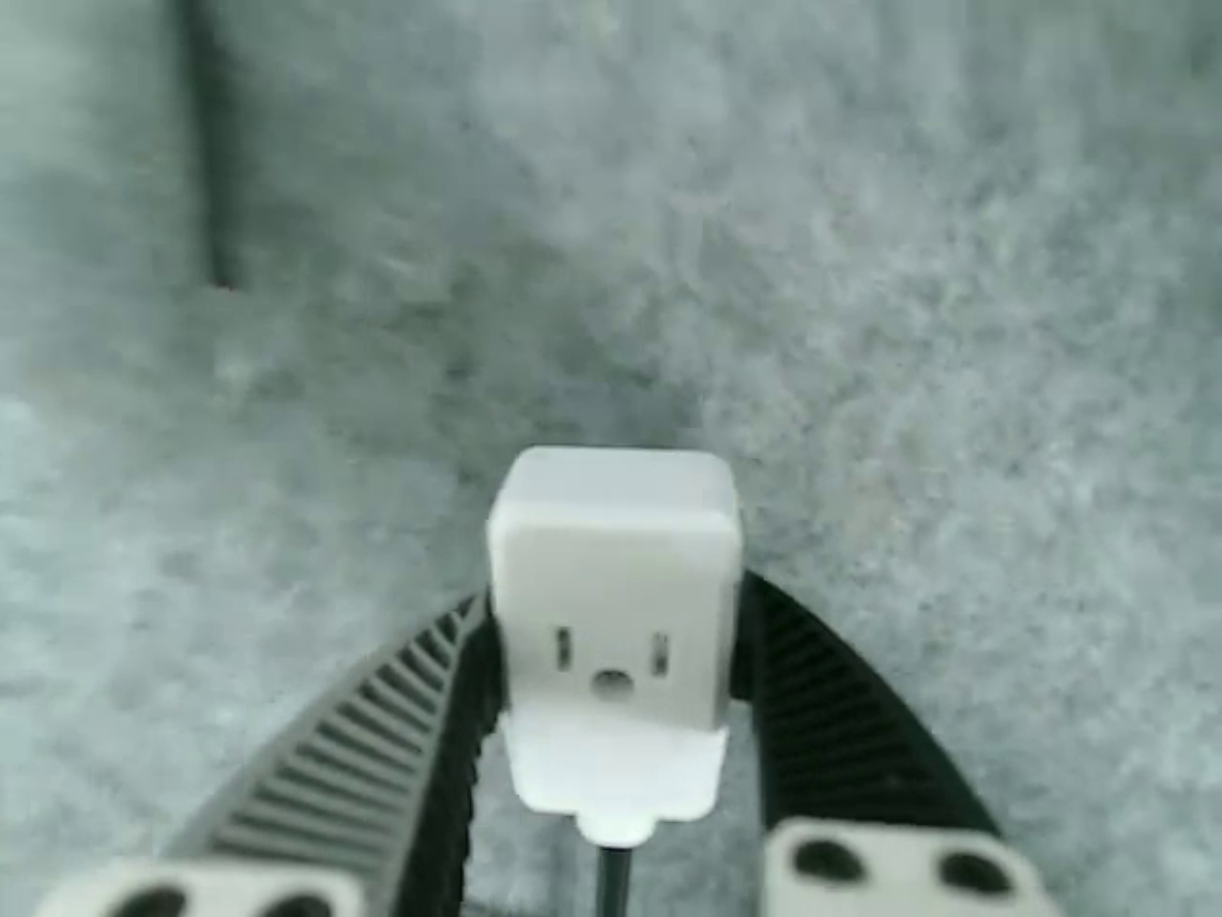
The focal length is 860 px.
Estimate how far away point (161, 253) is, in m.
0.14
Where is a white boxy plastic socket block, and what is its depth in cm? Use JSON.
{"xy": [613, 543], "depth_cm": 10.4}
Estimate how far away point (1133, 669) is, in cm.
15.2
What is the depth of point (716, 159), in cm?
12.7
